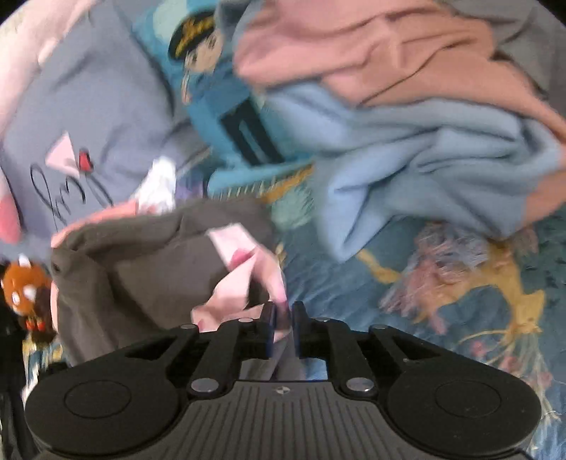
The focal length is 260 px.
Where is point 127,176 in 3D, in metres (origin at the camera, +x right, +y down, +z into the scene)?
(-0.302, -0.133, 0.425)

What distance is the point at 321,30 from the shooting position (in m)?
0.195

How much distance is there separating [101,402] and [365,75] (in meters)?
0.274

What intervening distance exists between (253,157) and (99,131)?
13.19 inches

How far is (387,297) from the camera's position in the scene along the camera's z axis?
0.169 m

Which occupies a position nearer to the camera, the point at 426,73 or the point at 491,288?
the point at 491,288

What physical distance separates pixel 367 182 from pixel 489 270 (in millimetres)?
113

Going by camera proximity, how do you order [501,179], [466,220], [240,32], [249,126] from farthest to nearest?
[249,126]
[240,32]
[466,220]
[501,179]

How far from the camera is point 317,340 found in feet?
0.287

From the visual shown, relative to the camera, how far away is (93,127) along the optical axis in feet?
1.185

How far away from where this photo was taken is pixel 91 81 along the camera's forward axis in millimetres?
309

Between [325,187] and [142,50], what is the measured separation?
399 millimetres

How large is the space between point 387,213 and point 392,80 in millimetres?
123

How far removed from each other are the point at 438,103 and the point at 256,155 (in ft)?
0.698

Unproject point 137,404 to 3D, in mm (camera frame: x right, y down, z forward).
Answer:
(-33, 35, 43)

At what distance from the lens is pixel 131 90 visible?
33.9 cm

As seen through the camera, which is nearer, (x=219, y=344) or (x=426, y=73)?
(x=219, y=344)

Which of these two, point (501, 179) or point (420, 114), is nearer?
point (501, 179)

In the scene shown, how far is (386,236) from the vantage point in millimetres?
194

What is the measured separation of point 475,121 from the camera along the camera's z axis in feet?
0.426

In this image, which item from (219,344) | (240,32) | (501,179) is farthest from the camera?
(240,32)

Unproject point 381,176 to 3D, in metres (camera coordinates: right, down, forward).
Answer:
(0.074, -0.053, 0.187)

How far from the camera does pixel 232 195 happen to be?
0.338m
